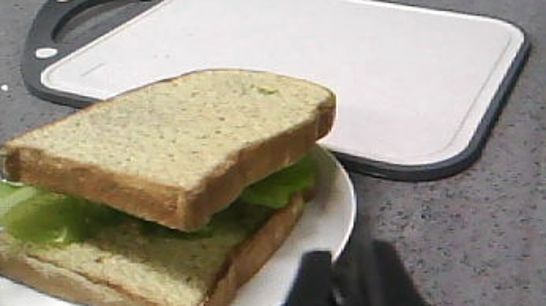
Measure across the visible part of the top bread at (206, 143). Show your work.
Actual size ≈ 13.6 cm
Edges: (64, 193), (334, 100)
Apparent size = √((334 - 64)² + (193 - 100)²) = 286 px
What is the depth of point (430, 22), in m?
0.623
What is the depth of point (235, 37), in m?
0.601
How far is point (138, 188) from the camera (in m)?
0.308
